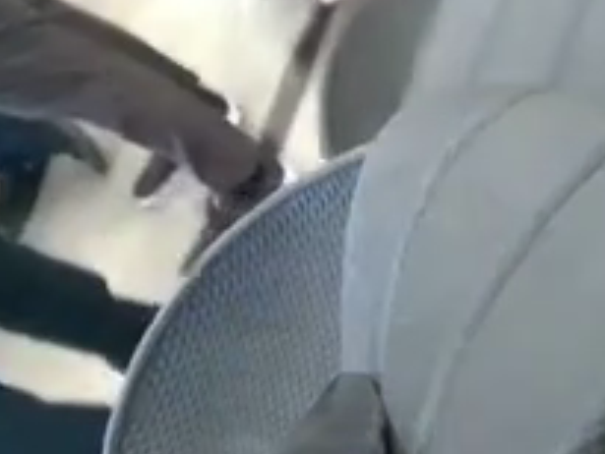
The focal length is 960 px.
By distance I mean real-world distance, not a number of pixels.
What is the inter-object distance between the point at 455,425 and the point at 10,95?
4.850ft

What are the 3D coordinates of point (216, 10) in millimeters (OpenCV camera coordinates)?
(-200, -507, 2253)

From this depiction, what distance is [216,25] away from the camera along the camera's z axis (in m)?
2.219

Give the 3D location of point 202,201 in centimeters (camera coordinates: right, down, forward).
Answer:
(-20.1, -4.9, 192.7)

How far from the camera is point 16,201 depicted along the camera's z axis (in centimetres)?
232.3

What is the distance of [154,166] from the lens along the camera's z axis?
80.88 inches

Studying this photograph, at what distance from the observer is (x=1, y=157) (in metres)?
2.210

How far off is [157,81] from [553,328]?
156.2 centimetres

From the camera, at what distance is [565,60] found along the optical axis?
184 millimetres

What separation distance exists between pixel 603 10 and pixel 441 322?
112mm

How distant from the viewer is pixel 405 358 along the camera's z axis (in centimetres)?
9.6

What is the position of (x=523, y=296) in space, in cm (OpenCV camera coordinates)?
(1.9, 0.6, 8.3)

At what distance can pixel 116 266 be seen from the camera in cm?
201.4

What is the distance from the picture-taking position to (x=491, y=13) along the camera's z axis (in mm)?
217

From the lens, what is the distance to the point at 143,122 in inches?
62.80
